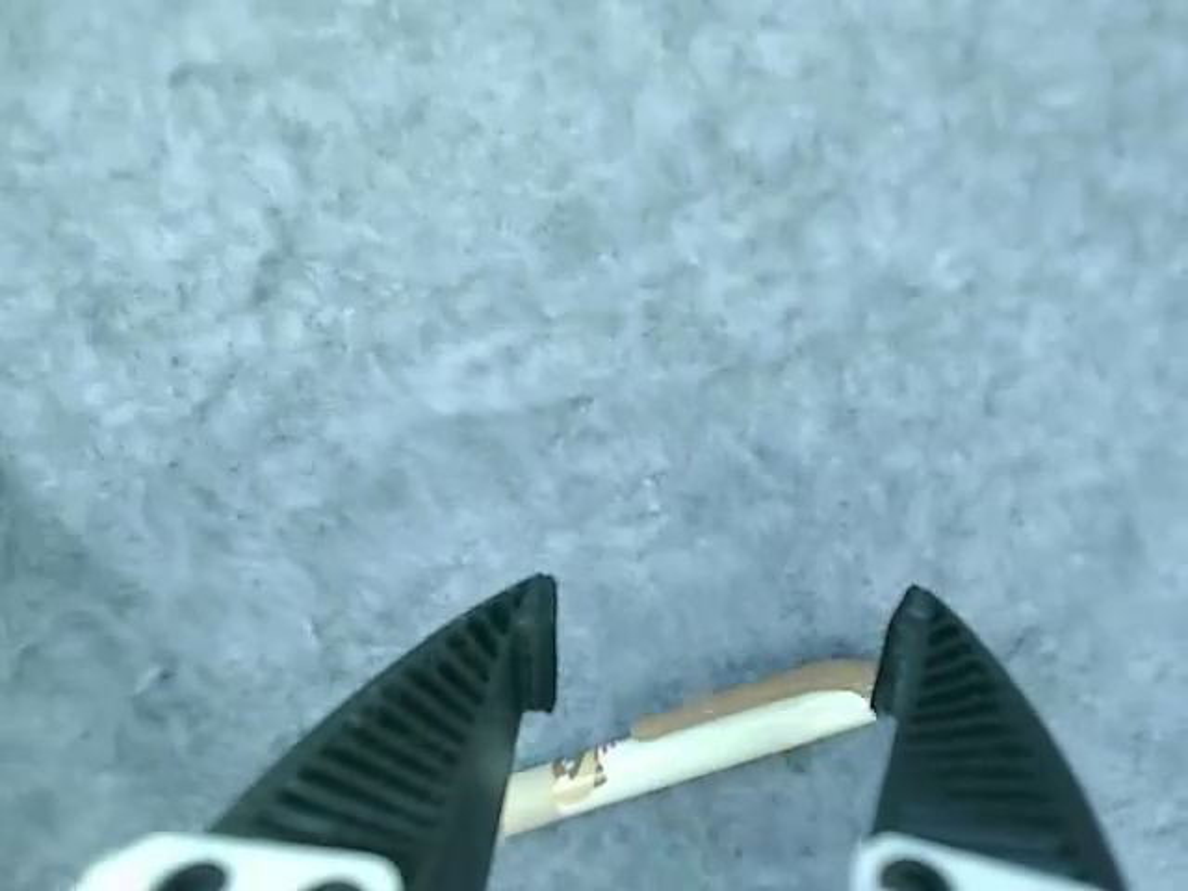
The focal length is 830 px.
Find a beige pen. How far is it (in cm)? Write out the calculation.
Location: (819, 700)
Opposite edges: (675, 709), (696, 776)
Span in the image = √((696 - 675)² + (776 - 709)²) = 70 px
Actual span ≈ 1.3 cm
Depth = focal length × actual span / span in the image = 830 × 1.3 / 70 = 15.4 cm
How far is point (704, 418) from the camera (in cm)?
13.7
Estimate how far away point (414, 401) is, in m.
0.14
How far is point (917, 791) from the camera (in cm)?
8.4
